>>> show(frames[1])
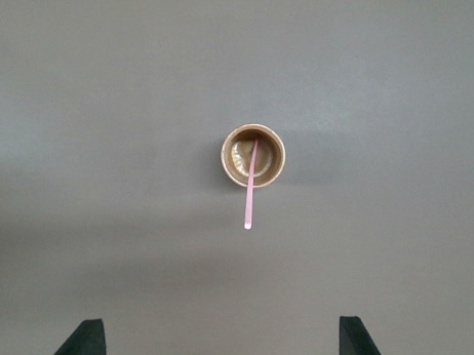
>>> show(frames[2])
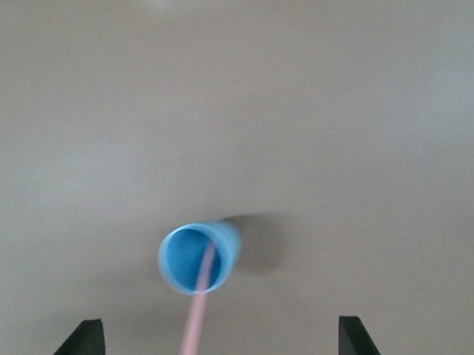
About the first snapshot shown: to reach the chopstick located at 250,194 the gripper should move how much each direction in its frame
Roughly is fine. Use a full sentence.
Along the gripper's own axes, the chopstick located at 250,194 is offset from the fingertips by 2 cm right, 1 cm up and 31 cm forward.

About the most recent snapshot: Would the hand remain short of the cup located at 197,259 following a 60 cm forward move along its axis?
No.

